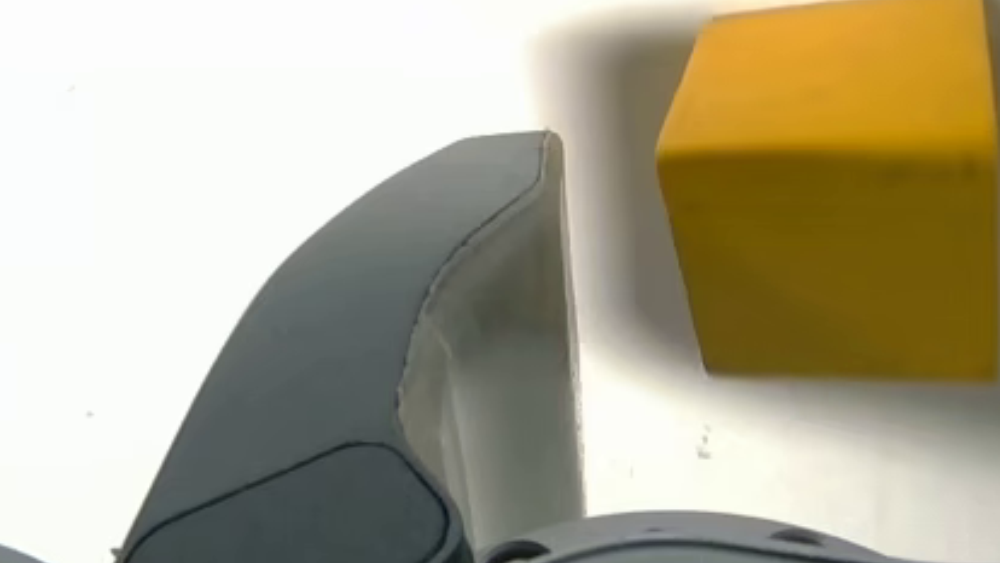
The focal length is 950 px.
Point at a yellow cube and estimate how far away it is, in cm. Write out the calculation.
Pixel: (829, 141)
Edges: (660, 183), (996, 183)
Size in pixels = 996 - 660 = 336 px
Real size ~ 3.9 cm
Depth = focal length * real size / size in pixels = 950 * 3.9 / 336 = 11.0 cm
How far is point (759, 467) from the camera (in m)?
0.21
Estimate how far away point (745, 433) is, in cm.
20.6
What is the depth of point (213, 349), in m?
0.25
